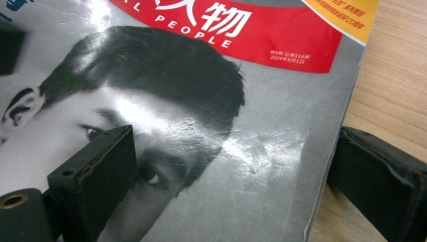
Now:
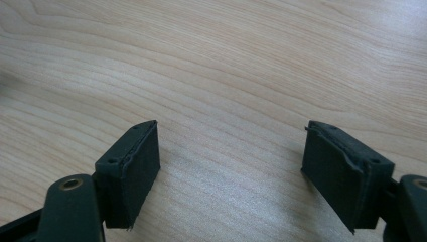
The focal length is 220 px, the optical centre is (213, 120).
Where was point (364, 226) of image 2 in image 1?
on the gripper
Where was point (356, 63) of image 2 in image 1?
out of view
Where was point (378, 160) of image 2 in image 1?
on the gripper
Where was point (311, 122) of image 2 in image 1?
on the gripper
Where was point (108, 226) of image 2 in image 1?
on the gripper
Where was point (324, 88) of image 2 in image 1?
out of view
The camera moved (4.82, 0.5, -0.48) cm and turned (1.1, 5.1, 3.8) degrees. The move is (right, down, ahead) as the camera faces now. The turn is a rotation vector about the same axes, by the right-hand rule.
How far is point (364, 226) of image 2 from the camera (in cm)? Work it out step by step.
In image 1: it moves with the camera, so can't triangulate
Depth by eye ≈ 6.5 cm
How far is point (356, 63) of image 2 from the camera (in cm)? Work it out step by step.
In image 1: out of view, so can't triangulate
Depth by eye ≈ 13.7 cm
